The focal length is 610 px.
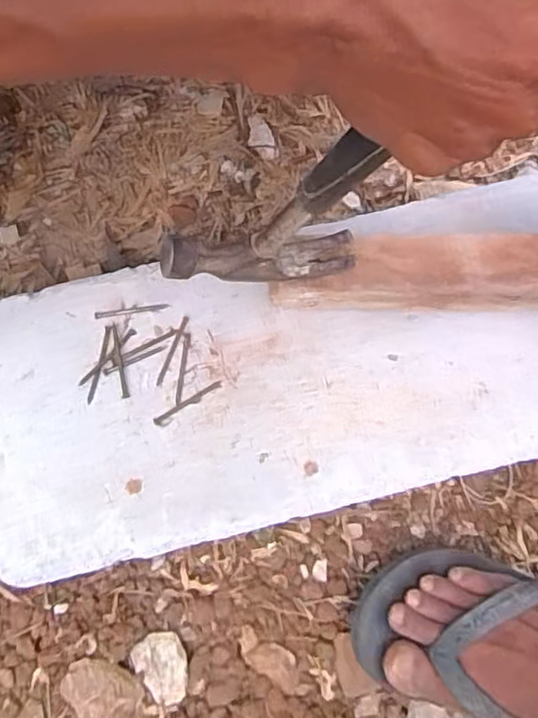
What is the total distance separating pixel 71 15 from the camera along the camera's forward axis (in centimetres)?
17.4

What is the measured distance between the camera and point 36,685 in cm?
50.2

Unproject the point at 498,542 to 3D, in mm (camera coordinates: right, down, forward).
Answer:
(180, 138, 547)

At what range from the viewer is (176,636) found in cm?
51.0

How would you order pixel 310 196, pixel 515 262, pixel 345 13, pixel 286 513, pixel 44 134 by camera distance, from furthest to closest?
1. pixel 44 134
2. pixel 286 513
3. pixel 515 262
4. pixel 310 196
5. pixel 345 13

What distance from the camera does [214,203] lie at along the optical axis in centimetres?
54.1

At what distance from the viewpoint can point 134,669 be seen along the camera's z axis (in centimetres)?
50.6

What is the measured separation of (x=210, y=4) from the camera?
16.5 centimetres

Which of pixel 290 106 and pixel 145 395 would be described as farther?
pixel 290 106

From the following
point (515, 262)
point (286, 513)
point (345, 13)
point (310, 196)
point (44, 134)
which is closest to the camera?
point (345, 13)

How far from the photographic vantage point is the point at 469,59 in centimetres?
16.8

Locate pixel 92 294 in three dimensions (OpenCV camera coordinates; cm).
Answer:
(-13.2, -5.0, 43.9)

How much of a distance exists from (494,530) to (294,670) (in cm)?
19.2

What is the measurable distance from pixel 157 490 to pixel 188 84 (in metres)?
0.36

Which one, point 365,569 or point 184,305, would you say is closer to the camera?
point 184,305

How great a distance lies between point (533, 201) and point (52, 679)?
516mm

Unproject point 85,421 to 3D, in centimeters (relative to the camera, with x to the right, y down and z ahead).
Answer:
(-13.0, 4.0, 43.1)

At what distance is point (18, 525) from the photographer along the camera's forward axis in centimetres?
42.2

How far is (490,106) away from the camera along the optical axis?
0.593ft

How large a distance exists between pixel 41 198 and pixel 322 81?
0.41 meters

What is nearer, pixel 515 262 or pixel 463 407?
pixel 515 262

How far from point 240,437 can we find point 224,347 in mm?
63

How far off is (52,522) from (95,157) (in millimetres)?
313
